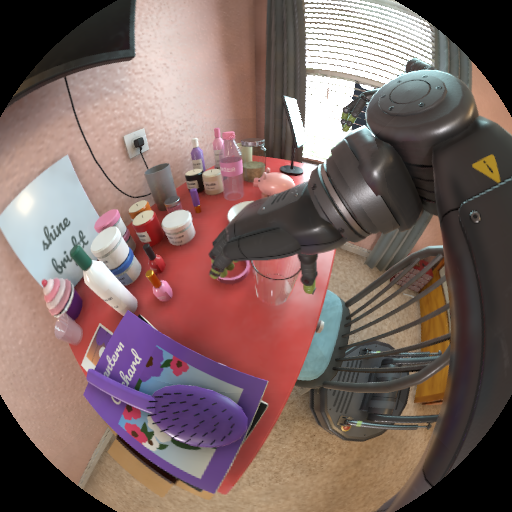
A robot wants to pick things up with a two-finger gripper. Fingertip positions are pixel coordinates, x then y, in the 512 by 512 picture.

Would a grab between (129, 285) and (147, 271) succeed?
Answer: No

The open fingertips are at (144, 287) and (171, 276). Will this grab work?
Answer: Yes

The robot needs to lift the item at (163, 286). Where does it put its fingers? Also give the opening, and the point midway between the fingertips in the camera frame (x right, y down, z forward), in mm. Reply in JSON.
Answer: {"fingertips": [[142, 290], [173, 277]], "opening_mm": 62, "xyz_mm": [-166, 48, 262]}

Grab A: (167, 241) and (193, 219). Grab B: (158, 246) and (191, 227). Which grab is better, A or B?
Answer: A

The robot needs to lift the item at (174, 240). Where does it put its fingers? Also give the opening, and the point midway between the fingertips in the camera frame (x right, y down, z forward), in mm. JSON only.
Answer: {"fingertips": [[162, 237], [197, 222]], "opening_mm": 90, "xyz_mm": [-176, -61, 377]}

